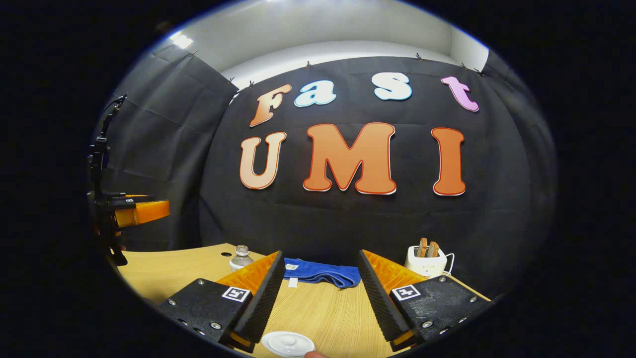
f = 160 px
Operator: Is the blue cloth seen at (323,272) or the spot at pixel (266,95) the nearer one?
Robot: blue cloth seen at (323,272)
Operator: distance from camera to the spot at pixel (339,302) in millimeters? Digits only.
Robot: 330
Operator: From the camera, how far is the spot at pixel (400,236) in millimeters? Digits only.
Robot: 484
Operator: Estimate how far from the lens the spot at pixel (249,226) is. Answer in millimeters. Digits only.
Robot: 674
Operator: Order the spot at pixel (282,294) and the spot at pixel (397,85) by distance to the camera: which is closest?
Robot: spot at pixel (282,294)
